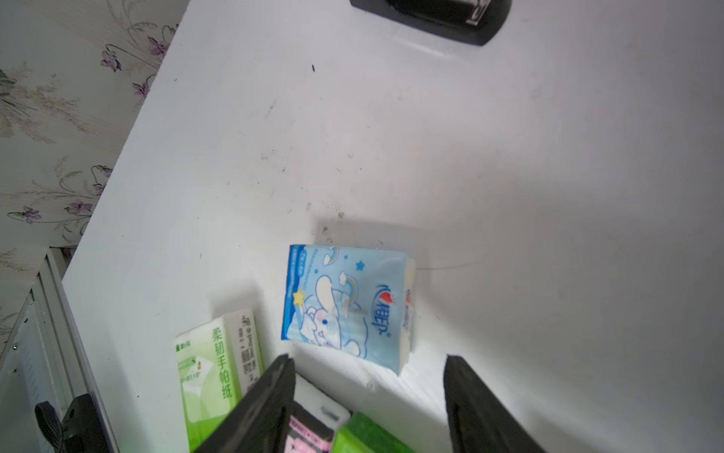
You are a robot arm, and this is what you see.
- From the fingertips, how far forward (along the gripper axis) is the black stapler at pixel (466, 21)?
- The black stapler at pixel (466, 21): 10.6 cm.
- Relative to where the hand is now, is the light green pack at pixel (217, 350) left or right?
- Going by the photo, left.
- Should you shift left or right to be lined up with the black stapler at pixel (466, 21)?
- That's right.
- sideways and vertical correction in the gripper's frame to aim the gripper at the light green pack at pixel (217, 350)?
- Move the gripper 9.3 cm to the left and 5.1 cm down.
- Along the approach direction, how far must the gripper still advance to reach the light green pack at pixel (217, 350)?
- About 4.8 cm along the axis.
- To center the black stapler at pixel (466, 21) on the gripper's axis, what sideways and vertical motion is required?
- Aligning the claw with the black stapler at pixel (466, 21) in gripper coordinates takes 5.5 cm to the right and 11.9 cm up.
